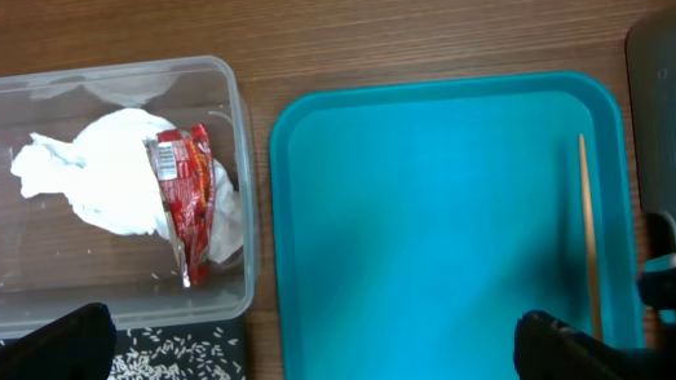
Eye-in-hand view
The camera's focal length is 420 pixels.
Taking depth into account, pixel (x=4, y=259) and pixel (x=384, y=25) are 16.8in apart.
Taking depth into account, pixel (x=176, y=263) and pixel (x=238, y=154) are 6.1in apart.
Taking depth into account, pixel (x=264, y=303) and pixel (x=592, y=328) are 11.5in apart.
